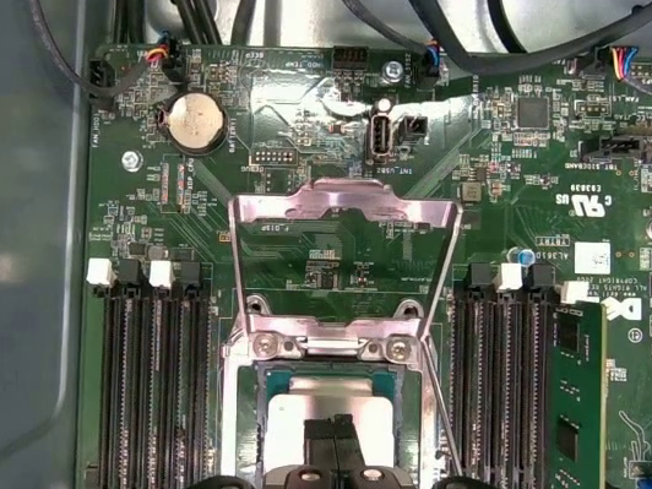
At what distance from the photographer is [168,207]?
0.571ft

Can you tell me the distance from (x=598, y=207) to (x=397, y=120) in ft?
0.262

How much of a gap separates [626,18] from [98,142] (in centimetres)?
19.1

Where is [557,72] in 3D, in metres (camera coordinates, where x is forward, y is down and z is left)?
(0.182, -0.064, -0.085)

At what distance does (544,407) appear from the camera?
6.80 inches

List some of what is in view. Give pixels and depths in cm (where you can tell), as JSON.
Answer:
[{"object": "thin lever rod", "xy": [439, 406], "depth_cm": 17.4}, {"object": "cpu cover", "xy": [342, 196]}, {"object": "coin battery", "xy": [193, 123], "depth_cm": 17.0}, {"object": "green motherboard", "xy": [282, 101], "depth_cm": 17.7}]

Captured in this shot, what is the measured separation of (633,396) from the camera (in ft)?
0.589

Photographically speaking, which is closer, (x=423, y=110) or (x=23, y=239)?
(x=23, y=239)

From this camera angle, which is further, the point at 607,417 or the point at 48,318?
the point at 607,417

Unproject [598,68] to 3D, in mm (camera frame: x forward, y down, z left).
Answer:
(175, -63, -96)

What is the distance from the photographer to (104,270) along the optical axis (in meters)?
0.155

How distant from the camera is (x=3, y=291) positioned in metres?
0.130

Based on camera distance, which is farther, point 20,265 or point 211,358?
point 211,358

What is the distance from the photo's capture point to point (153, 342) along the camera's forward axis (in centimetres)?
17.0

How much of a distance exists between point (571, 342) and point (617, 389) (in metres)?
0.039

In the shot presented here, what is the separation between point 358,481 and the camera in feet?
0.359

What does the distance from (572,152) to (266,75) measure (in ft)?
0.380

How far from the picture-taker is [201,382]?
17.0cm
